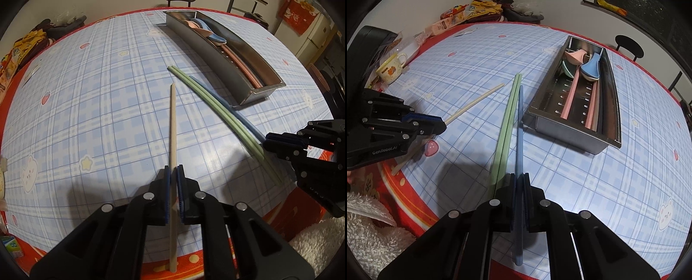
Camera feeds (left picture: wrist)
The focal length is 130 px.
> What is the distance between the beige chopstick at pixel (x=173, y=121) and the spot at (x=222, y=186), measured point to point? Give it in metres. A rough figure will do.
Roughly 0.09 meters
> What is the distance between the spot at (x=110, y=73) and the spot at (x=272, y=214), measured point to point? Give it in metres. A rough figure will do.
Roughly 0.30 meters
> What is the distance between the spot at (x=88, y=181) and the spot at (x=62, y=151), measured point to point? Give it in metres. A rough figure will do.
Roughly 0.06 meters
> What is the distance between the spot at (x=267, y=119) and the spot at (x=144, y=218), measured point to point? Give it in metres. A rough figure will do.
Roughly 0.20 meters
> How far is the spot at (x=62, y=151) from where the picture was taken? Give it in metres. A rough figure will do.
Roughly 0.13 meters
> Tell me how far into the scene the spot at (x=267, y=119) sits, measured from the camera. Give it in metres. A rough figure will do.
Roughly 0.16 meters
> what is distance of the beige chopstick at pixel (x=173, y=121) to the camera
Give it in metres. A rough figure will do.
Roughly 0.15 meters
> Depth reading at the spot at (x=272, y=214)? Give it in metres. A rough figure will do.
Roughly 0.11 meters
